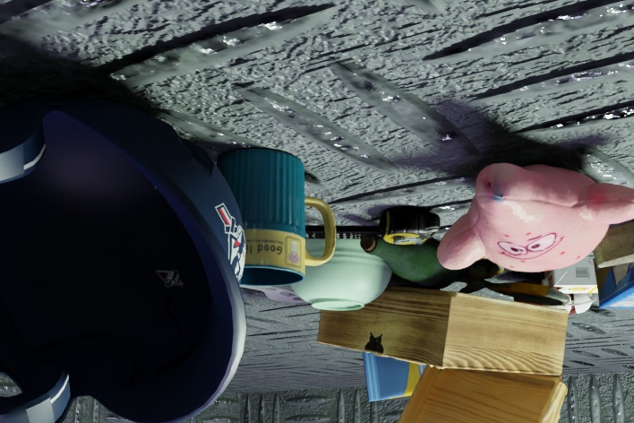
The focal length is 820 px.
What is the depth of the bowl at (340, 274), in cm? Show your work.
Opposite edges: (300, 298), (359, 240)
Real size ≈ 10.6 cm
Size in pixels = sqrt((359 - 300)^2 + (298 - 240)^2) = 83 px
Depth = focal length * real size / size in pixels = 820 * 10.6 / 83 = 104.7 cm
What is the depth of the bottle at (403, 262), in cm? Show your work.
Opposite edges: (360, 240), (458, 275)
Real size ≈ 12.3 cm
Size in pixels = sqrt((458 - 360)^2 + (275 - 240)^2) = 104 px
Depth = focal length * real size / size in pixels = 820 * 12.3 / 104 = 97.0 cm
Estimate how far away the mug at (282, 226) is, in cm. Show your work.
Opposite edges: (267, 148), (294, 284)
Real size ≈ 12.3 cm
Size in pixels = sqrt((294 - 267)^2 + (284 - 148)^2) = 139 px
Depth = focal length * real size / size in pixels = 820 * 12.3 / 139 = 72.6 cm
